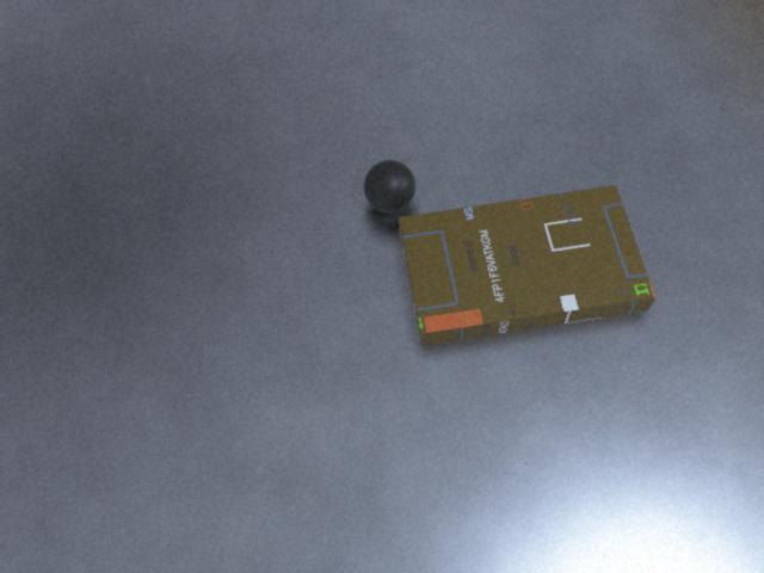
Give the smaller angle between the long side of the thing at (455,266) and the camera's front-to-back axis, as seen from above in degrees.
87
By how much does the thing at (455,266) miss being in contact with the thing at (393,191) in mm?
11
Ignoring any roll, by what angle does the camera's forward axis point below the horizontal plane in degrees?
62
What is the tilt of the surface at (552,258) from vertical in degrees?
90
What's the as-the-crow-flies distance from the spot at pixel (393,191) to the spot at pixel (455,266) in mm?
90
